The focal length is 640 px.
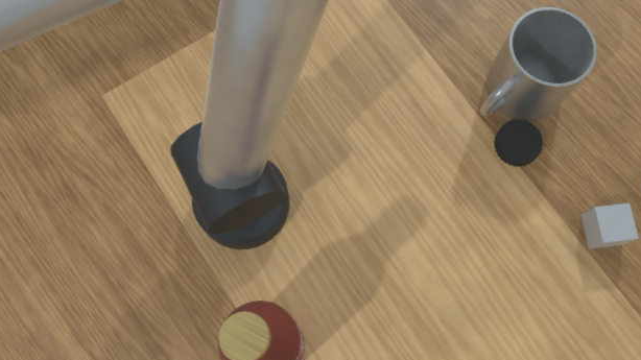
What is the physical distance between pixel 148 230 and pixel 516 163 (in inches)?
14.90

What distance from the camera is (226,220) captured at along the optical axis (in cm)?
52.5

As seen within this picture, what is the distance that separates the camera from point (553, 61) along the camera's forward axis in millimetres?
684

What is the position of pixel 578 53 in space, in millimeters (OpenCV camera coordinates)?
(260, -127, 633)

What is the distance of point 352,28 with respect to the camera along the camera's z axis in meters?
0.707

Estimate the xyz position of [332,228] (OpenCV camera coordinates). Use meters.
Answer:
(0.012, 0.048, 0.646)

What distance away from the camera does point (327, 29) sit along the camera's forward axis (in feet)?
2.318

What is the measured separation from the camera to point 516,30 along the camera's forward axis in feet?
2.071

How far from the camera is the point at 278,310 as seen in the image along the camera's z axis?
0.479m

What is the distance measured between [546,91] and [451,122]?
0.109 metres

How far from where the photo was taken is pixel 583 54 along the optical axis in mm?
624

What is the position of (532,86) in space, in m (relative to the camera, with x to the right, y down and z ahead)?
(0.202, -0.089, 0.601)

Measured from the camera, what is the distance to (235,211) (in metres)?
0.514

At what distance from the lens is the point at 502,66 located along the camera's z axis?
62.7cm

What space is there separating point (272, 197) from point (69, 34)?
34.0 centimetres
